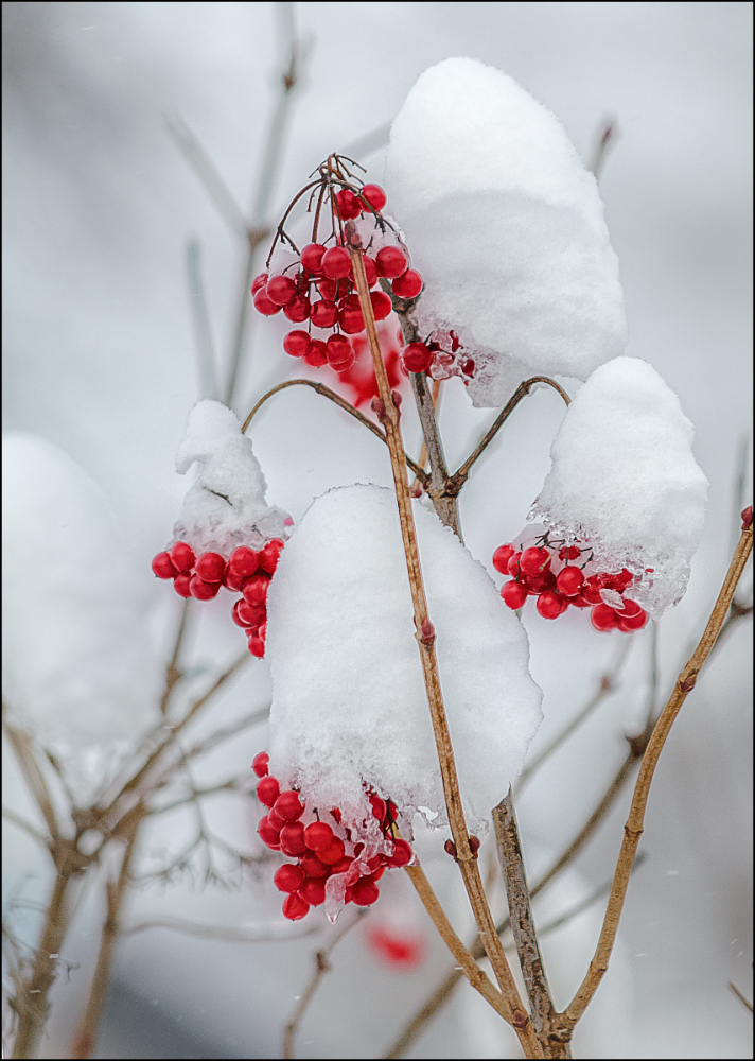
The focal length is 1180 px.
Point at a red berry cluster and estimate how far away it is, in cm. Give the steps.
Position in the image: (334, 287)
Endpoints: (292, 357), (385, 197)
Size in pixels = √((385 - 292)² + (357 - 197)²) = 185 px
Physical size ≈ 6.3 cm
Depth = focal length · physical size / size in pixels = 1180 · 6.3 / 185 = 40.2 cm
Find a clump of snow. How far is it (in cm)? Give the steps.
Position in the image: (381, 664)
Endpoints: (327, 496), (473, 830)
Size in pixels = √((473 - 327)² + (830 - 496)²) = 365 px
Physical size ≈ 12.0 cm
Depth = focal length · physical size / size in pixels = 1180 · 12.0 / 365 = 38.8 cm
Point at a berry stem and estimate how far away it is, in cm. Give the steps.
Position in the image: (428, 663)
Endpoints: (352, 224), (530, 1051)
Size in pixels = √((530 - 352)² + (1051 - 224)²) = 846 px
Physical size ≈ 25.8 cm
Depth = focal length · physical size / size in pixels = 1180 · 25.8 / 846 = 36.0 cm
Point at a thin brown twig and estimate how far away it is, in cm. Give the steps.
Position in the image: (340, 405)
Endpoints: (273, 388), (427, 477)
Size in pixels = √((427 - 273)² + (477 - 388)²) = 178 px
Physical size ≈ 6.1 cm
Depth = focal length · physical size / size in pixels = 1180 · 6.1 / 178 = 40.4 cm
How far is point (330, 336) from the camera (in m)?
0.410
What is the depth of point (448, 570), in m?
0.395
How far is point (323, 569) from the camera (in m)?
0.390
